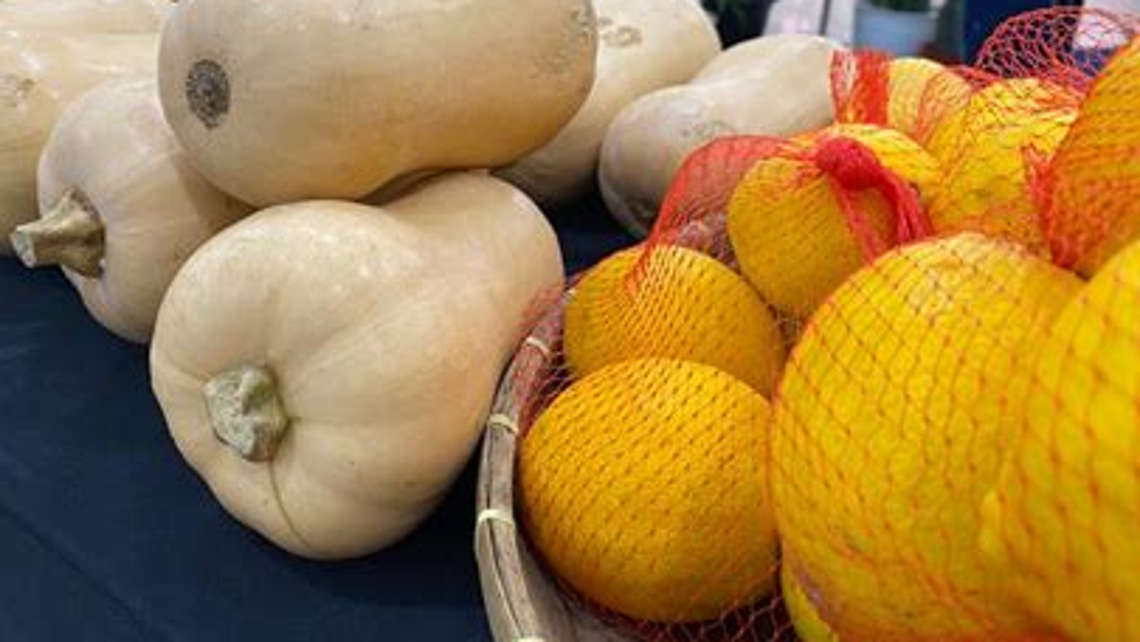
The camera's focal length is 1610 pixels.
how long is the thing, the orange in red mesh bag @ (826, 209)
[a] 0.04 meters
[b] 0.09 meters
[c] 0.39 meters
[d] 0.19 meters
Answer: b
What depth would a depth sensor at the camera report for the butternut squash @ (381, 54)?
[a] 0.70 meters
[b] 0.41 meters
Answer: a
